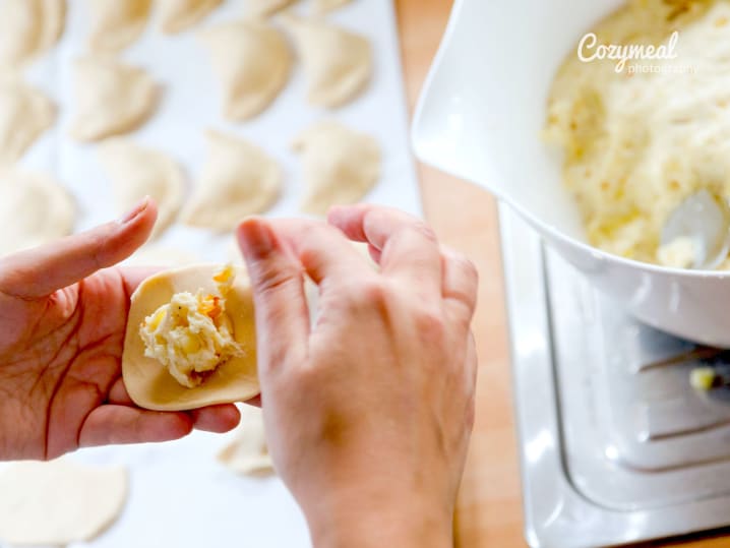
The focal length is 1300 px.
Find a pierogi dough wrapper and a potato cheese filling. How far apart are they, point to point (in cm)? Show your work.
Pierogi dough wrapper: at (158, 375), depth ≈ 57.9 cm
Potato cheese filling: at (192, 332), depth ≈ 55.6 cm
Offset across the image ≈ 2.7 cm
Depth offset = 57.9 − 55.6 = 2.3 cm
Distance = √(offset across the image² + depth offset²) = √(2.7² + 2.3²) = 3.5 cm
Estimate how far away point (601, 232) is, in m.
0.573
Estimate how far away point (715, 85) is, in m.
0.562
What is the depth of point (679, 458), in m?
0.580
